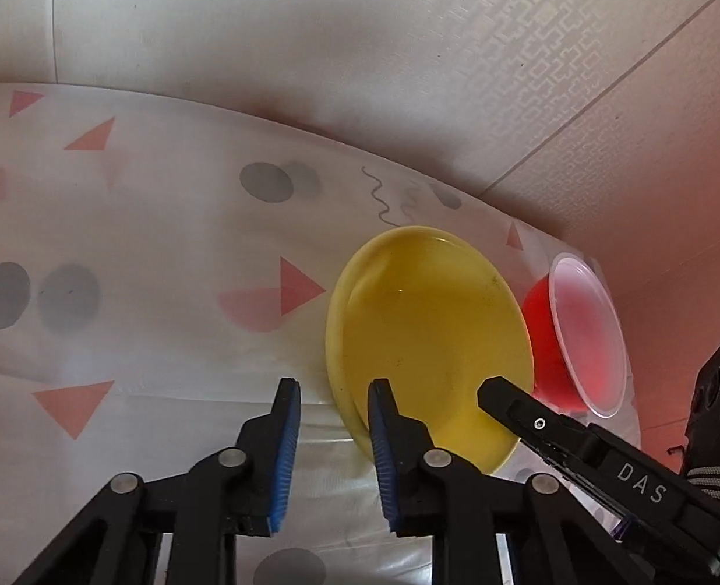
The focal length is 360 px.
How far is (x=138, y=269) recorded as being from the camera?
13.4 centimetres

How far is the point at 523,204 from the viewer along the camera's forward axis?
14.55 inches

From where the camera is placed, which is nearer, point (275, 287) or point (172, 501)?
point (172, 501)

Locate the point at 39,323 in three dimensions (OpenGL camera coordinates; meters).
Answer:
(-0.130, -0.013, -0.102)

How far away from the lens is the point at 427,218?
23.8 cm

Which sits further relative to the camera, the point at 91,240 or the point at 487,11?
the point at 487,11

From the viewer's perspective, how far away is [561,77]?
20.7cm

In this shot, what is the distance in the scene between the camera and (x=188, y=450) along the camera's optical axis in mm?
118

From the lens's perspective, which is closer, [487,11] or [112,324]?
[112,324]

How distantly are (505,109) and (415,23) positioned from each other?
0.110 m

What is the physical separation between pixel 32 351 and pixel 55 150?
0.357 feet

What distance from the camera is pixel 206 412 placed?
127 millimetres

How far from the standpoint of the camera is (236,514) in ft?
0.201

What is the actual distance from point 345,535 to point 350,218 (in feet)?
0.546

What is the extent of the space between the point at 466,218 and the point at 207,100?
20.5 centimetres

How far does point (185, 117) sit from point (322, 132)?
0.105 meters

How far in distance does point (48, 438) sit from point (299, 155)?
0.199m

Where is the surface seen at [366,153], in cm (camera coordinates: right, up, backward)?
(0.5, 9.7, -23.8)

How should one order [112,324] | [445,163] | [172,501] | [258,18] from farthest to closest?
1. [445,163]
2. [258,18]
3. [112,324]
4. [172,501]

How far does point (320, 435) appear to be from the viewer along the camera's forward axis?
0.483ft

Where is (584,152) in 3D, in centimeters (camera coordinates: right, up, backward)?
(22.8, 13.9, -28.8)

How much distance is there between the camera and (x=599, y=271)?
380mm

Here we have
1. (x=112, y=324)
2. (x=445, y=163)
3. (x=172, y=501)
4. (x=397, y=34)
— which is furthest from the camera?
(x=445, y=163)
